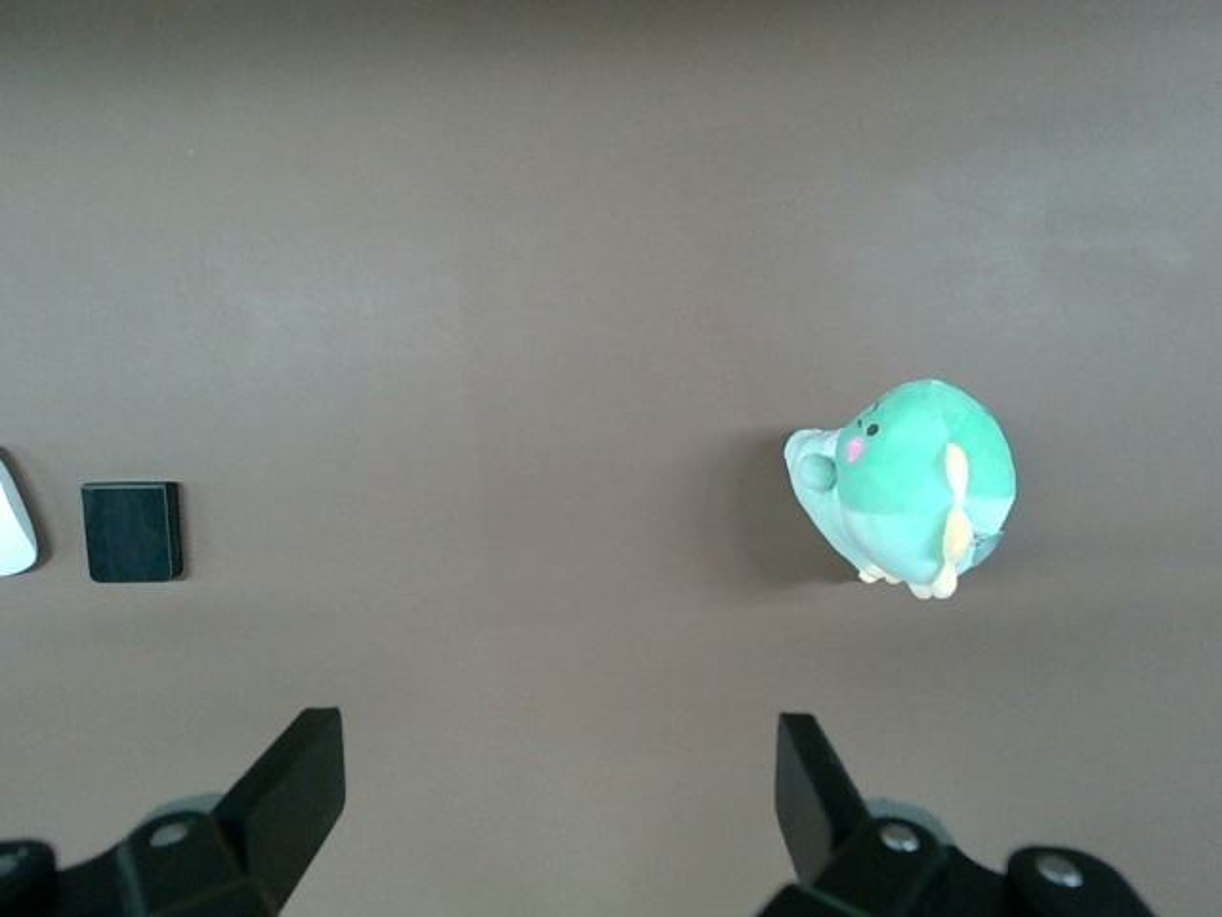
What's the minimum gripper opening that fits around the phone (inches)? I'd put it at 3.1 in.
Camera distance of the phone (inches)? Approximately 24.1 in.
Can you tell how far the mouse is from the camera (inches)? The mouse sits about 24.2 in away.
